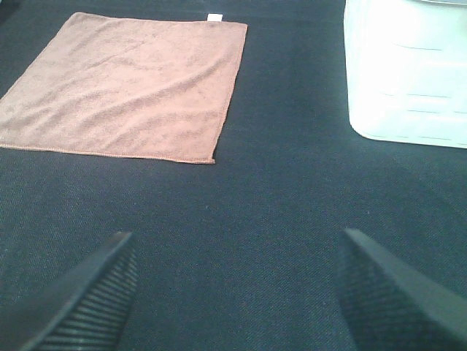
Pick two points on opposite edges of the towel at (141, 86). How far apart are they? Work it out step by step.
True span: about 32.5 cm
Edges: (20, 77), (231, 94)
Apparent span = sqrt((231 - 20)^2 + (94 - 77)^2) = 212 px
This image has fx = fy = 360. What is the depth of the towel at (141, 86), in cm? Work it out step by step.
Distance = focal length * true span / apparent span = 360 * 32.5 / 212 = 55.2 cm
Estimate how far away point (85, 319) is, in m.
0.08
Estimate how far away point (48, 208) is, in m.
0.42
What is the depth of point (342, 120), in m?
0.50
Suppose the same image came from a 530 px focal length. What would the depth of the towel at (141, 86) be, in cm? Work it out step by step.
Distance = focal length * true span / apparent span = 530 * 32.5 / 212 = 81.2 cm
